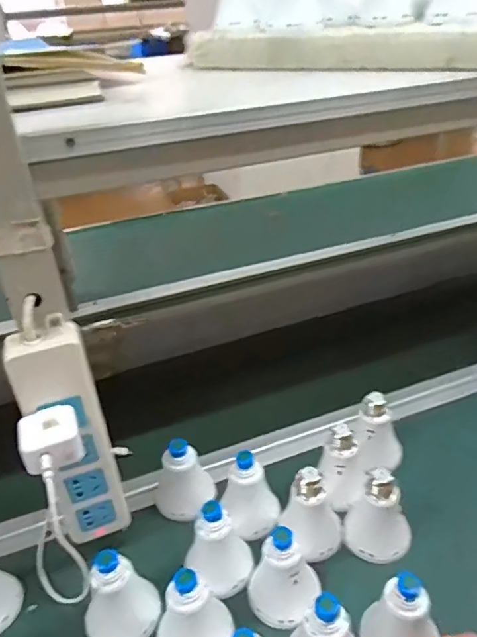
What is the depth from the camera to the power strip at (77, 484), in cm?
45.6
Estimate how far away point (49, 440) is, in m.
0.38
